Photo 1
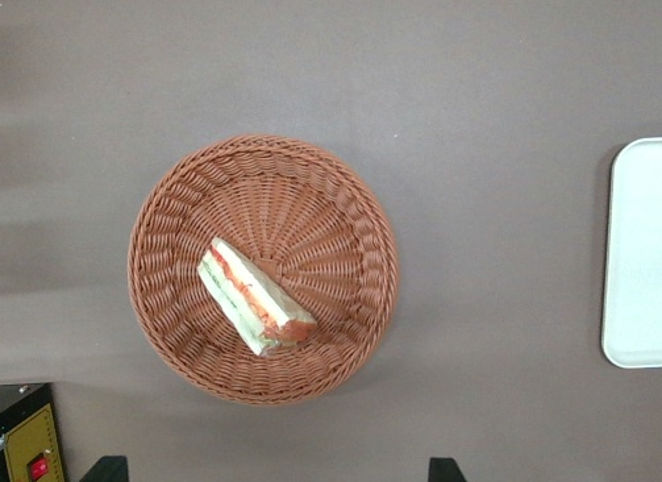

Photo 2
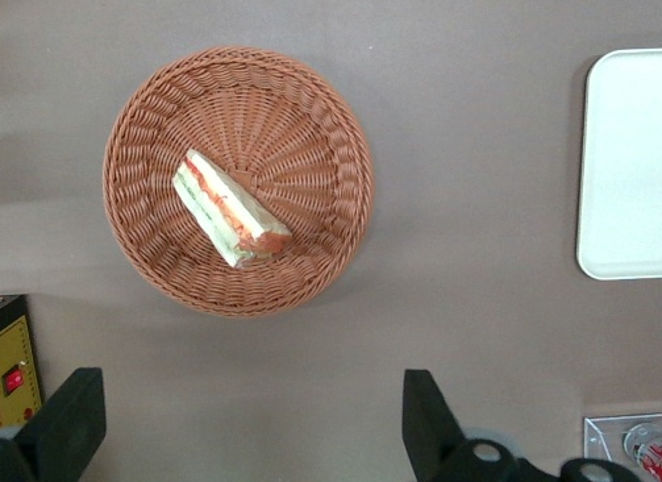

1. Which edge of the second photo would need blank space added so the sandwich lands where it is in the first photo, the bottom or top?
top
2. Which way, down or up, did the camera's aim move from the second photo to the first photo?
up
